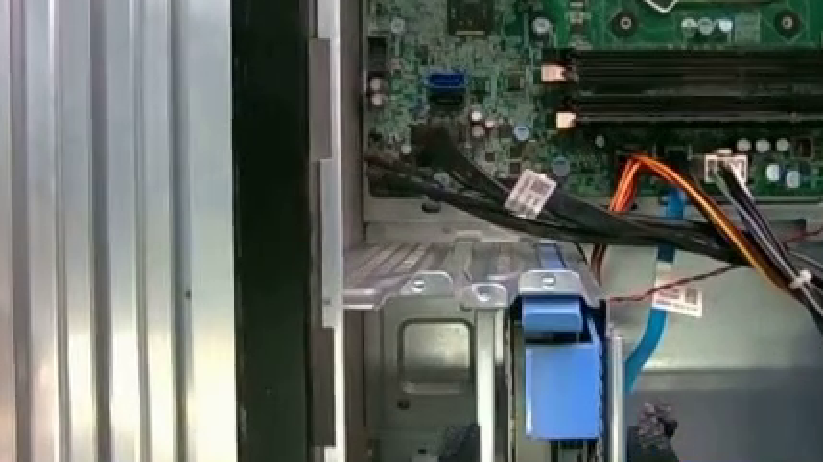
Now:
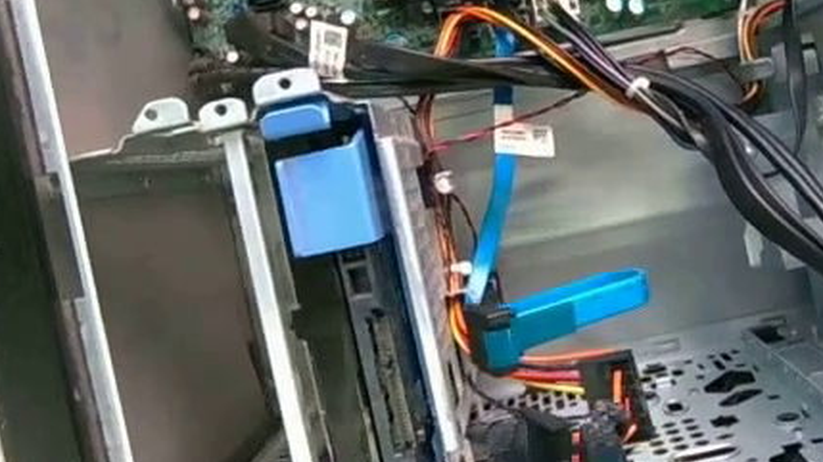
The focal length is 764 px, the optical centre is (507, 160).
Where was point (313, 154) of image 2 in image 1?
[557, 347]
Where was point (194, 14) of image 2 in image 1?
[378, 100]
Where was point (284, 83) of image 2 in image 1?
[549, 279]
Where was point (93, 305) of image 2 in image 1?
[340, 453]
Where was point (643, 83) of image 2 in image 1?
[807, 277]
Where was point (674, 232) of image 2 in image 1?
[773, 387]
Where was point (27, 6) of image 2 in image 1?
[335, 166]
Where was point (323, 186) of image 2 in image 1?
[562, 378]
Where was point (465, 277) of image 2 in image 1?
hidden
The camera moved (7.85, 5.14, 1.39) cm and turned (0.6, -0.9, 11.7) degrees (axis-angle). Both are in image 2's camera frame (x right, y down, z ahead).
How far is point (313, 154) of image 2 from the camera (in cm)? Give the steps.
In image 1: (557, 347)
Lens distortion: small
With the camera's turn undone = (557, 347) rotated by (-0.6, 0.9, -11.7) degrees = (607, 340)
Shift in x = 607 - 313 = 294 px
Pixels from centre = 607 - 507 = 100 px
Depth = (focal length * move right - pixels from centre * move ahead) / shift = (764 * 7.85 - 100 * 1.39) / 294 = (5997.4 - 139) / 294 = 5858.4 / 294 = 19.9 cm
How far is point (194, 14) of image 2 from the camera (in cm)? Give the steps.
In image 1: (378, 100)
Lens distortion: small
With the camera's turn undone = (378, 100) rotated by (-0.6, 0.9, -11.7) degrees = (382, 134)
Shift in x = 382 - 194 = 188 px
Pixels from centre = 382 - 507 = -125 px
Depth = (focal length * move right - pixels from centre * move ahead) / shift = (764 * 7.85 - (-125) * 1.39) / 188 = (5997.4 - (-173.75)) / 188 = 6171.15 / 188 = 32.8 cm
